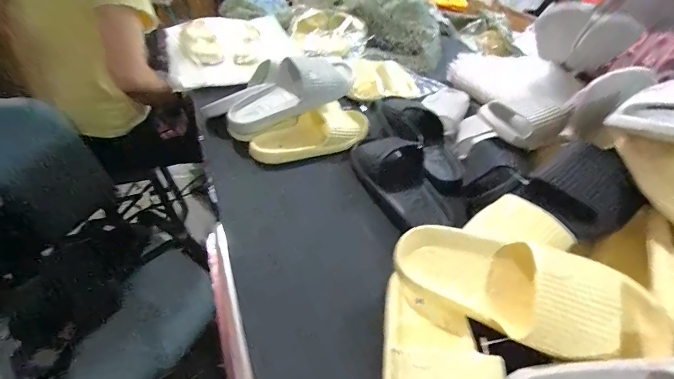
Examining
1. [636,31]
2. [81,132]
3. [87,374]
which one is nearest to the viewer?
[87,374]

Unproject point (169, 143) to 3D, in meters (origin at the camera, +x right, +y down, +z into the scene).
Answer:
(-0.486, -0.134, 1.023)

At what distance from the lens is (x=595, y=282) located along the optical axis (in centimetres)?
34.1

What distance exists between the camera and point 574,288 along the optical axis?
13.12 inches

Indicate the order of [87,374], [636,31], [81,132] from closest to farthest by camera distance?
[87,374], [636,31], [81,132]

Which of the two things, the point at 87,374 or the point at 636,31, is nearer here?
the point at 87,374

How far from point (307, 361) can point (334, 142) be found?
419mm

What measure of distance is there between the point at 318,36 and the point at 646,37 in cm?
90.5

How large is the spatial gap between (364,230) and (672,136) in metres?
0.445

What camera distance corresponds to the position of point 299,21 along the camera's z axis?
1088mm

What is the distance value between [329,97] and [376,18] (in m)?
0.625

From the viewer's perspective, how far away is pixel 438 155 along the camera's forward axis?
677 mm

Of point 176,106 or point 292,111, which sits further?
point 176,106

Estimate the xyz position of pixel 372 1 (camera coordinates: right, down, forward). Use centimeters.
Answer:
(11.7, -61.9, 115.6)

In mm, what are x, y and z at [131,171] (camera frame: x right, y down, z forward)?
(-635, -55, 1088)

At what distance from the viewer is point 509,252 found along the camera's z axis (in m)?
0.393

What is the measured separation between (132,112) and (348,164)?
604 mm

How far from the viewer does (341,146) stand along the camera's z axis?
676 mm

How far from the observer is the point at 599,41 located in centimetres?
83.0

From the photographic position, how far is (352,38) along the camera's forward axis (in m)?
1.065

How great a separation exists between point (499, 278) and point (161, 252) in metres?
0.738

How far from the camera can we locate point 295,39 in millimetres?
1120

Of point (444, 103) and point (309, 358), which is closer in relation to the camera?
point (309, 358)
